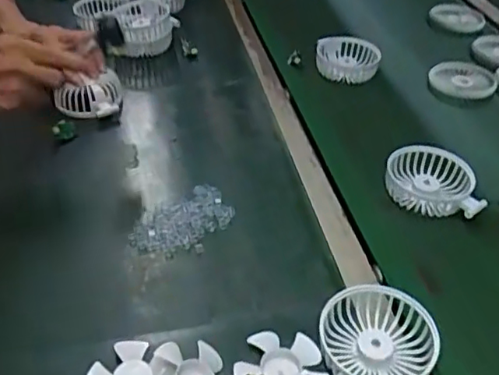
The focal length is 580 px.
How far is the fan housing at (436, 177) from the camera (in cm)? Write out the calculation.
Opposite edges: (385, 187), (488, 202)
Real size ≈ 11.3 cm
Size in the image = sqrt((488 - 385)^2 + (202 - 187)^2) = 104 px
Distance = focal length * real size / size in the image = 580 * 11.3 / 104 = 63.0 cm
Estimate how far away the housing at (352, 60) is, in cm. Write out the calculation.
Opposite edges: (315, 59), (381, 59)
Real size ≈ 9.7 cm
Size in the image = 381 - 315 = 66 px
Distance = focal length * real size / size in the image = 580 * 9.7 / 66 = 85.2 cm
